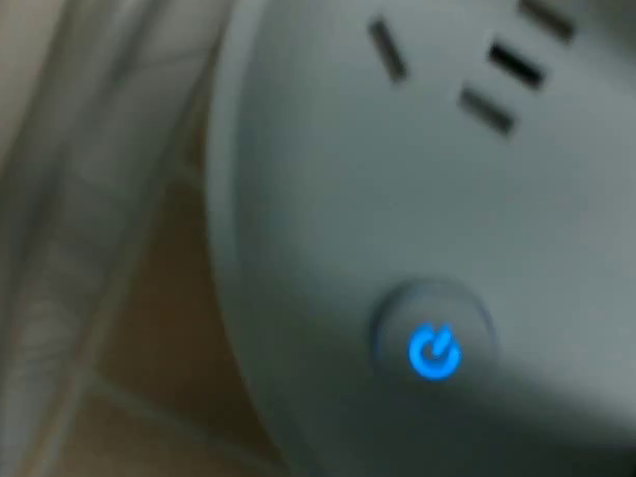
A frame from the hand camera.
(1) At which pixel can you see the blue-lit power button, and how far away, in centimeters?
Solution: (433, 351), 12.1 cm
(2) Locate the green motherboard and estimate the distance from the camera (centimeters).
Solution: I can't see the green motherboard here.
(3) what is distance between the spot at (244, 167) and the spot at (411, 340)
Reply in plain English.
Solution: The spot at (244, 167) and the spot at (411, 340) are 3.2 cm apart.
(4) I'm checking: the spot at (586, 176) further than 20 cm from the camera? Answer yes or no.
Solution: No
